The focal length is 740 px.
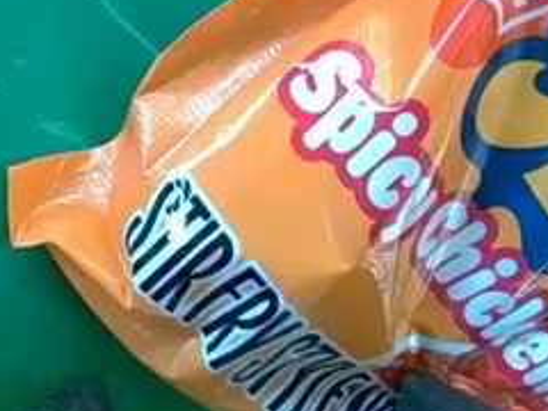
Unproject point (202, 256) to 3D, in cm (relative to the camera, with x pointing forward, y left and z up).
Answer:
(8.9, 0.9, -0.6)

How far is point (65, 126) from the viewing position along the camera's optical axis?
0.301 ft

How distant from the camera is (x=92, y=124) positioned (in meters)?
0.09

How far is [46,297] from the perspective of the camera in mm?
93

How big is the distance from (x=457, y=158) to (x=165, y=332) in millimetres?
44

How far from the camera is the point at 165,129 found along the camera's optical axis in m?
0.09

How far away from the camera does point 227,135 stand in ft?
0.30

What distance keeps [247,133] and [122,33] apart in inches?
0.83

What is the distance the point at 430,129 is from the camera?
97mm

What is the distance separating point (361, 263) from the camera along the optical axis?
0.10m

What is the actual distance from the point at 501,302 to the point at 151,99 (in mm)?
56

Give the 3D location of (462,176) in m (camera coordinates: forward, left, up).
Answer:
(0.102, -0.024, 0.004)

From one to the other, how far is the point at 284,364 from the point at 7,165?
4.3 cm

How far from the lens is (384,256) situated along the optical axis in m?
0.10

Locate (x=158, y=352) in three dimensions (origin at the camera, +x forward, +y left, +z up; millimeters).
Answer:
(91, 15, -18)

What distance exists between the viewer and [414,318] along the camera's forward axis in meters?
0.10

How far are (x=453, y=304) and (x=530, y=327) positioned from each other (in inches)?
0.50
